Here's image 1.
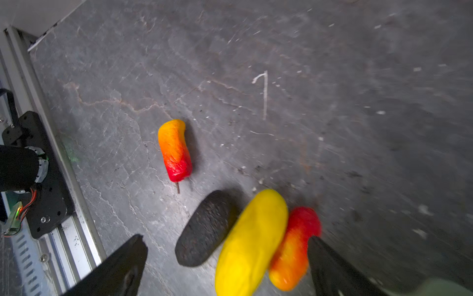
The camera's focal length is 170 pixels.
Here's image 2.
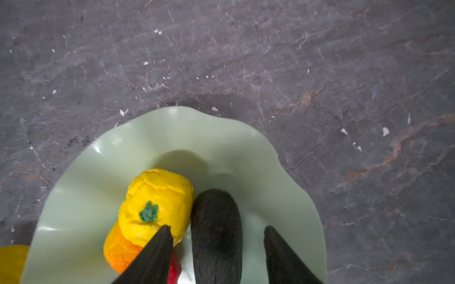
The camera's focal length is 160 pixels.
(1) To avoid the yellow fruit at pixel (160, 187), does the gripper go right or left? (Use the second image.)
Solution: Right.
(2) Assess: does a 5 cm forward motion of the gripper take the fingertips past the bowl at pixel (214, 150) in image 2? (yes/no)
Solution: No.
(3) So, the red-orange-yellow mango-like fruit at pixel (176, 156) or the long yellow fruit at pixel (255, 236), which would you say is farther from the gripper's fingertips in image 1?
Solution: The red-orange-yellow mango-like fruit.
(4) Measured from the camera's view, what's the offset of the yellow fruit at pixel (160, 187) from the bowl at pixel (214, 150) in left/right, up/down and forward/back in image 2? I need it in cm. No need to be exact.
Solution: 4 cm to the left, 3 cm down, 2 cm back.
